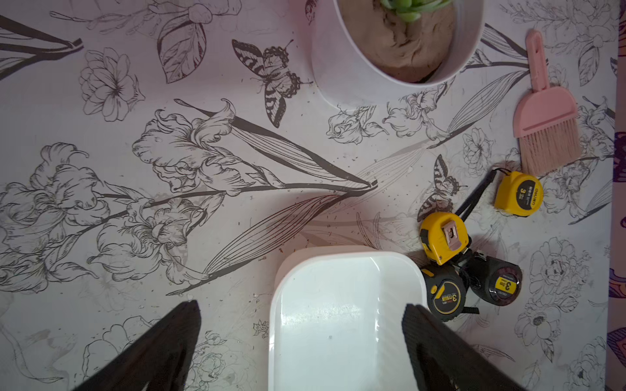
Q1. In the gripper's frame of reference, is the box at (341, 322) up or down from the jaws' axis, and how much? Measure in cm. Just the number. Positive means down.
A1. 17.8

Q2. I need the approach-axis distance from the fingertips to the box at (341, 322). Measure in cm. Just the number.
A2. 11.8

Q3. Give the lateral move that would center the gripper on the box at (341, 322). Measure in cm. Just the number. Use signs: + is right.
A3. 4.9

